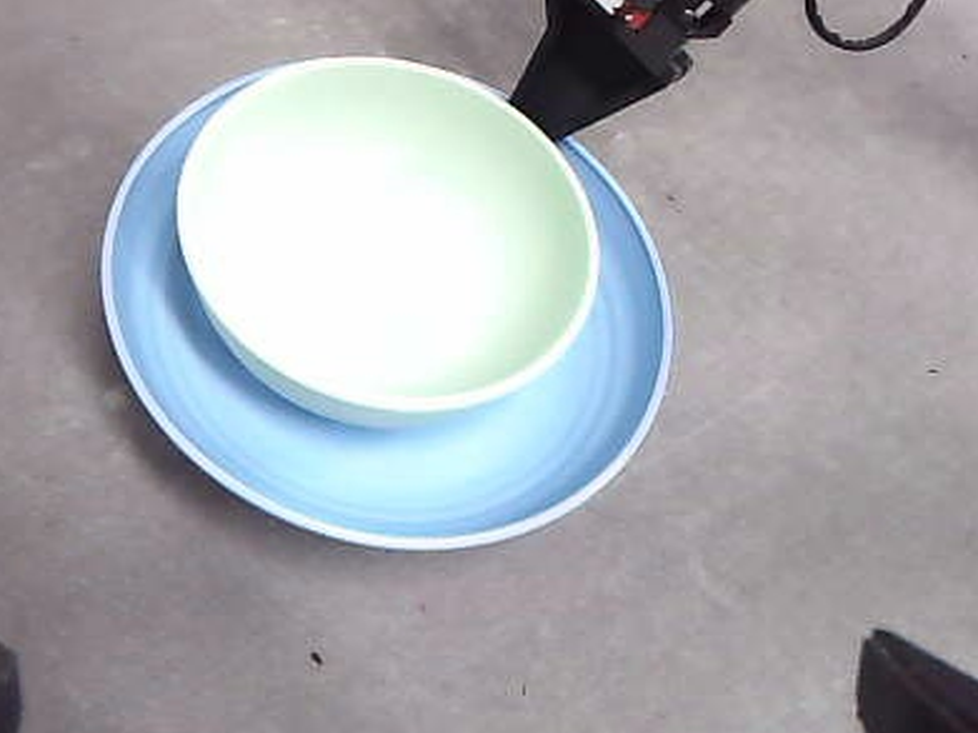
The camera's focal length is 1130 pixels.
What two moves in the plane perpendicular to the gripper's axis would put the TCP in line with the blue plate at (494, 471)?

right: 1.8 cm; down: 10.7 cm

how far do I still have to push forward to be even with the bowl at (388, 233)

roughly 35.1 cm

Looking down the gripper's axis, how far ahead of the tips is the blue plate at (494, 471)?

roughly 28.9 cm

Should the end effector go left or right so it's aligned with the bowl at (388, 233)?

left

